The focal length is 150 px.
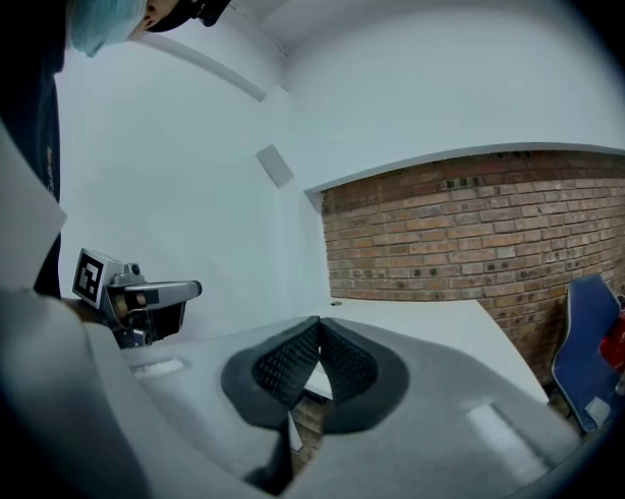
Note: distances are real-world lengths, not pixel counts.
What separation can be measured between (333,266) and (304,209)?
1.279 ft

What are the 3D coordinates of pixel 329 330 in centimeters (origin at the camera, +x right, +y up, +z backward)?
(1.1, -5.3, -9.3)

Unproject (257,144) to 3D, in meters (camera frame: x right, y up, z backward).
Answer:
(-0.336, 0.623, -0.781)

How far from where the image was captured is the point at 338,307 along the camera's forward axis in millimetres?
795

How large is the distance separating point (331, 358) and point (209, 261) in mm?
656

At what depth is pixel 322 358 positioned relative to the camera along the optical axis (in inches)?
3.93

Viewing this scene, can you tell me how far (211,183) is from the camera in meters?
0.592

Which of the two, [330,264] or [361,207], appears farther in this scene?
[330,264]

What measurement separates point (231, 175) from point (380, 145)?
73.5 centimetres

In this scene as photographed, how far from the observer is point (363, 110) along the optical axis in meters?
0.615

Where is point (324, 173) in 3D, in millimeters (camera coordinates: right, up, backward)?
(62, 415, -779)

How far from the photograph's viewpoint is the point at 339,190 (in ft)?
2.954

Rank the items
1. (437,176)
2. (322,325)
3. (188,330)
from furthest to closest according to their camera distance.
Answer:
1. (437,176)
2. (188,330)
3. (322,325)

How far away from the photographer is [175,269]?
0.468 m

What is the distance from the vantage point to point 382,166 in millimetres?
618

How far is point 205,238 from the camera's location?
569 mm

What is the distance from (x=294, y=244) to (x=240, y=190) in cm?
39.9

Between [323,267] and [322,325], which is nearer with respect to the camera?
[322,325]

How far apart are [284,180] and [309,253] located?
46.2 cm

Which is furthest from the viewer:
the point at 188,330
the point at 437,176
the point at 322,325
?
the point at 437,176

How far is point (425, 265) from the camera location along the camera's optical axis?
0.656 m

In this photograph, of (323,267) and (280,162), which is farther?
(323,267)

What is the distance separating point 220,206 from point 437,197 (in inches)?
40.59
